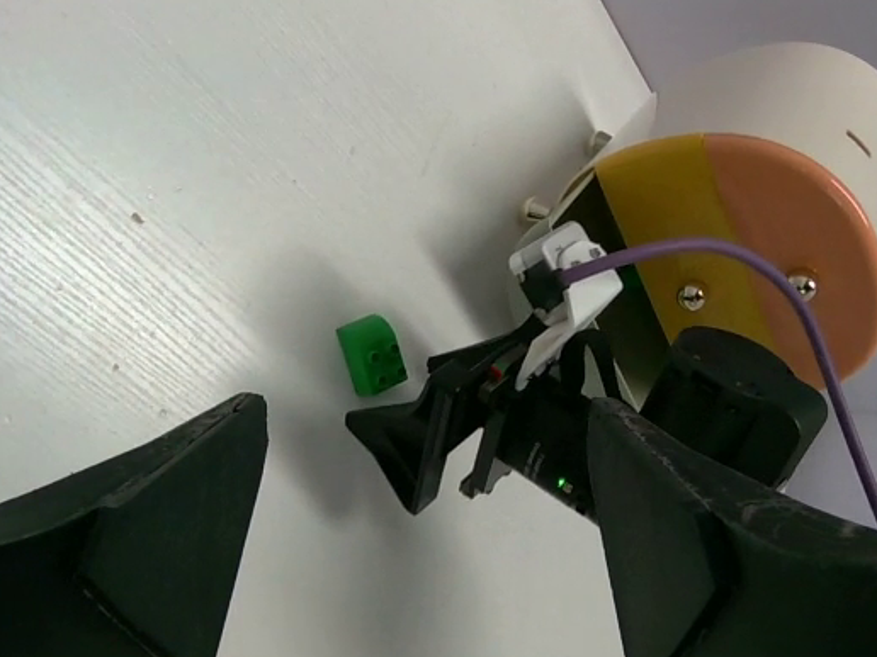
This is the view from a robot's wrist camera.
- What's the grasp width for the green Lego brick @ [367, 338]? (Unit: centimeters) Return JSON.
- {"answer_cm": 3.4}
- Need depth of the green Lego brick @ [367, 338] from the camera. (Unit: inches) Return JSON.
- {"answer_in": 17.0}
